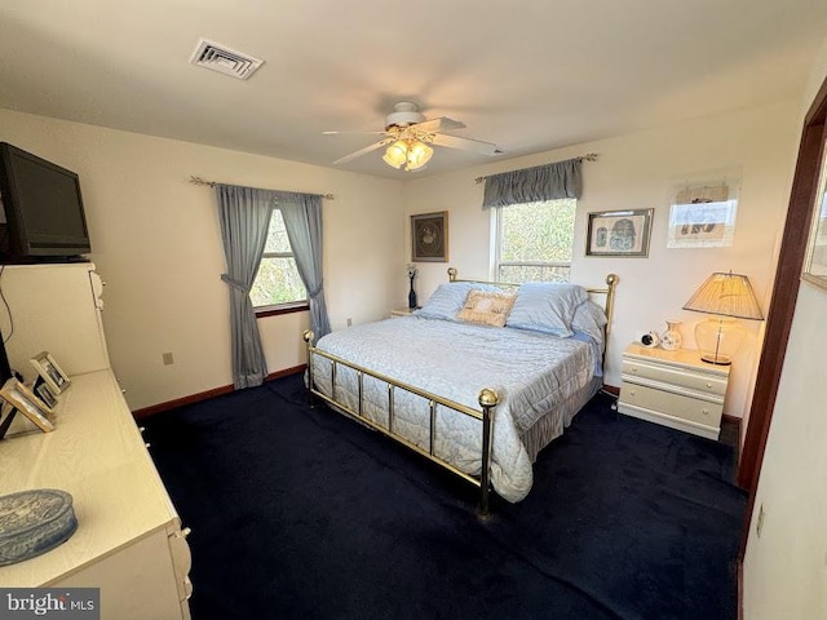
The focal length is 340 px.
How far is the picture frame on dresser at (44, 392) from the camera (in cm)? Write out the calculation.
Endpoints: (35, 380), (53, 408)
Physical size ≈ 14.0 cm
Size in the image = sqrt((53 - 35)^2 + (408 - 380)^2) = 33 px
Distance from the camera = focal length * physical size / size in the image = 340 * 14.0 / 33 = 144.2 cm
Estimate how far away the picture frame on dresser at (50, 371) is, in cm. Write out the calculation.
Endpoints: (36, 354), (65, 390)
Physical size ≈ 21.5 cm
Size in the image = sqrt((65 - 36)^2 + (390 - 354)^2) = 46 px
Distance from the camera = focal length * physical size / size in the image = 340 * 21.5 / 46 = 158.9 cm
